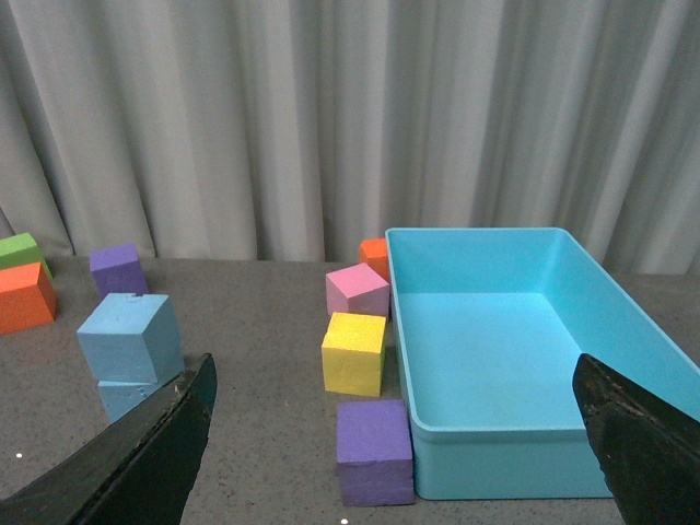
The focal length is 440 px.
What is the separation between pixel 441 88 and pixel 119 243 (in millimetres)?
565

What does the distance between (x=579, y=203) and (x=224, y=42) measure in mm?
580

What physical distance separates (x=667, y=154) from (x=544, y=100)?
208 millimetres

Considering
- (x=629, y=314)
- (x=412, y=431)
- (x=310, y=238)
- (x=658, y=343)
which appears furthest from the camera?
(x=310, y=238)

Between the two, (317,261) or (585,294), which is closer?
(585,294)

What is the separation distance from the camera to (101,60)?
0.582 m

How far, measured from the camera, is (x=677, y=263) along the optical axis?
0.678 metres

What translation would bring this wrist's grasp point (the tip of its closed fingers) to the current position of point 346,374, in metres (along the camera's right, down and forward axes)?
(-0.012, 0.087, 0.348)

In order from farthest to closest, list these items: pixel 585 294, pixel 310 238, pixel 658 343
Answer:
1. pixel 310 238
2. pixel 585 294
3. pixel 658 343

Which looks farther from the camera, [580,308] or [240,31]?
[240,31]

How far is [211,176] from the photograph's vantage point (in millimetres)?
648

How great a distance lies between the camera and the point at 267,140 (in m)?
0.632

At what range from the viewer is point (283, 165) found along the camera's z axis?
2.086 feet

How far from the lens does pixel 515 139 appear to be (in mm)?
657

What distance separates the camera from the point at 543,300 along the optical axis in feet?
2.010

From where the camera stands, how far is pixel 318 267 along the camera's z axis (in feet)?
2.314

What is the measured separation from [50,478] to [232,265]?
26.22 inches

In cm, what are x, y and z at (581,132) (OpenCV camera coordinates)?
(33.8, -19.8, 63.3)

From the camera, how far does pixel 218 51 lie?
57.2 centimetres

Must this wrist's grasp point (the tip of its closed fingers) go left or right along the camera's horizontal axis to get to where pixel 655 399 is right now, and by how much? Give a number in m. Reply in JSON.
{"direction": "right", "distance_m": 0.050}

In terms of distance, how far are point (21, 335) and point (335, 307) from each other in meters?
0.406

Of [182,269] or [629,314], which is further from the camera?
[182,269]

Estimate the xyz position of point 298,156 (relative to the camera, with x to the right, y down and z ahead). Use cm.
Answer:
(-7.5, -15.9, 62.3)

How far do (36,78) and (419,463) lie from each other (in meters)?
0.661

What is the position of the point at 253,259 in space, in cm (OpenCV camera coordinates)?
(-16.4, -1.4, 73.4)

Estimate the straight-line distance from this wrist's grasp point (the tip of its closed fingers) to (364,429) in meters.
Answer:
0.276

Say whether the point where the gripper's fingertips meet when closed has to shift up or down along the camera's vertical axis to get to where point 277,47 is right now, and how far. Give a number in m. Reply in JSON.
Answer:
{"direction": "up", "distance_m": 0.305}
